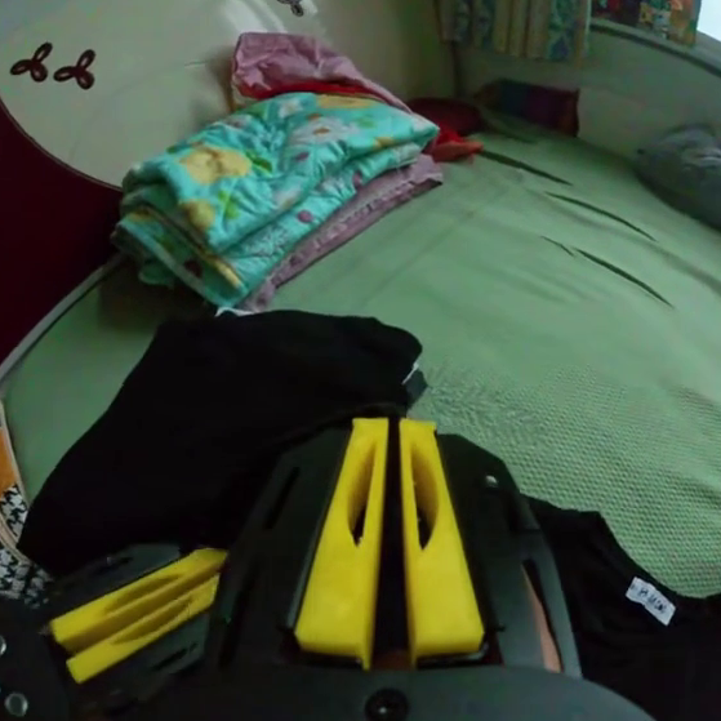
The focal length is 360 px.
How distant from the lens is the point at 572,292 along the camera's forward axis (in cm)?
72.1

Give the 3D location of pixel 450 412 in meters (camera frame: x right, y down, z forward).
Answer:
(0.142, 0.079, 0.556)

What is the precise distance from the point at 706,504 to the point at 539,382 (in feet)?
1.18

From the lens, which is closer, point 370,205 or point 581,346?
point 581,346

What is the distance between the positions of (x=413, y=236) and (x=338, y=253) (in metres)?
0.19

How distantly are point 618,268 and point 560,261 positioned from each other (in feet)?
0.53

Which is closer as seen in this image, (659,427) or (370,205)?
(659,427)

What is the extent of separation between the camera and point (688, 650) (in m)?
0.25

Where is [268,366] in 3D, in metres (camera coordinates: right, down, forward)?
(-0.119, 0.006, 0.470)

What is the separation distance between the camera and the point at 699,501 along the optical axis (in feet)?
1.28

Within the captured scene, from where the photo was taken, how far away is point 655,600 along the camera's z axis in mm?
313

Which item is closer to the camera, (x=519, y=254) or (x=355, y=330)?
(x=355, y=330)

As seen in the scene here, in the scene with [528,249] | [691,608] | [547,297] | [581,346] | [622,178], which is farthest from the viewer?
[622,178]

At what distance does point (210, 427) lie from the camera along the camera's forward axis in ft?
1.42

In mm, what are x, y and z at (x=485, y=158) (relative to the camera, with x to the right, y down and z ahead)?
(446, -787, 1248)

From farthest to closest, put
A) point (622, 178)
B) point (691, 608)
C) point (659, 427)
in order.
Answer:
point (622, 178) → point (659, 427) → point (691, 608)

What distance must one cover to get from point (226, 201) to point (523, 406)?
683mm

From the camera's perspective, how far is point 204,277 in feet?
2.46

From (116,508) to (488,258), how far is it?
2.822 ft

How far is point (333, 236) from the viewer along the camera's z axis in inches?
35.48

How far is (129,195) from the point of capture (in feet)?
2.61

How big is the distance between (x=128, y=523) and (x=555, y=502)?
57.0 cm

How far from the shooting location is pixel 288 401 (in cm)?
44.3
